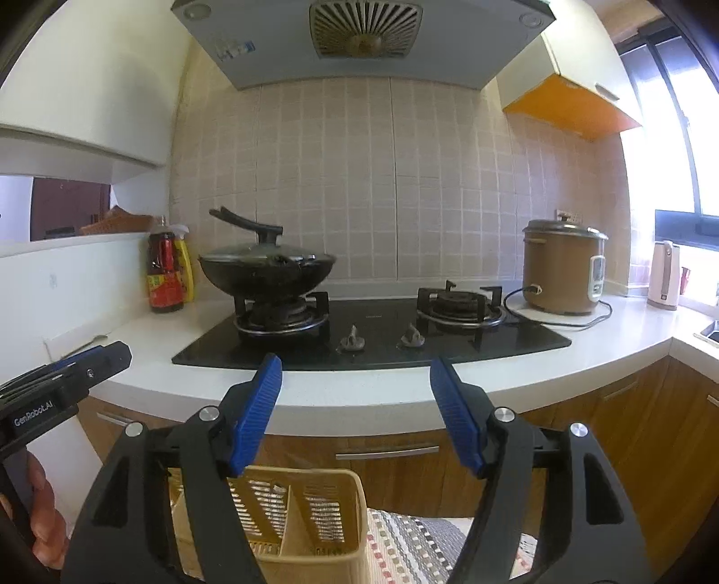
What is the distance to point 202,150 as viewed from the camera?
0.766 meters

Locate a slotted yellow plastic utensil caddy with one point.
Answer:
(309, 516)

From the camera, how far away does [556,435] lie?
0.207 ft

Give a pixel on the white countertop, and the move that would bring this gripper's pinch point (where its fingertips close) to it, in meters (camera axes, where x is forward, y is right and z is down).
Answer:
[359, 390], offset (0.204, 0.001, 0.087)

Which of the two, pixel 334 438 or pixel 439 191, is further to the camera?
pixel 439 191

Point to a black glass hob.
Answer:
[373, 340]

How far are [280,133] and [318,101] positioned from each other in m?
0.170

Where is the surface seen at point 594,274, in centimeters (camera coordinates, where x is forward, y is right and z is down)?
(51.7, 60.7, -4.6)

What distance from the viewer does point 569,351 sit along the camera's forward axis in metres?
0.378

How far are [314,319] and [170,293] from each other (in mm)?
477

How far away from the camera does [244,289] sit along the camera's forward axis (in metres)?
0.504

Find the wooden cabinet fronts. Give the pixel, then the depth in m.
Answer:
[395,454], 0.327 m

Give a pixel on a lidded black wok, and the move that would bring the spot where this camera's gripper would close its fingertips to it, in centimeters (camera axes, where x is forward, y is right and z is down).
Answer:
(268, 269), offset (31.9, -15.2, -7.5)

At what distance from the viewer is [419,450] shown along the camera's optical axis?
328 millimetres

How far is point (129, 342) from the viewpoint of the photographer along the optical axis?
450 millimetres

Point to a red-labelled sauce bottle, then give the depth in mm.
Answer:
(165, 269), 667 mm

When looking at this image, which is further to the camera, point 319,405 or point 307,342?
point 307,342

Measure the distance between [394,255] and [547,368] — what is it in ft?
1.975

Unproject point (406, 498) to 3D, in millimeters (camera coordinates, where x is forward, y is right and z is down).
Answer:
(352, 78, 334)

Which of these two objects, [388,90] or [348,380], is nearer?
[348,380]

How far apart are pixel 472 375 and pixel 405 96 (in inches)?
34.52

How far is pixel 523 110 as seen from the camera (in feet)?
2.383

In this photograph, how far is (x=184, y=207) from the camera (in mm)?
804
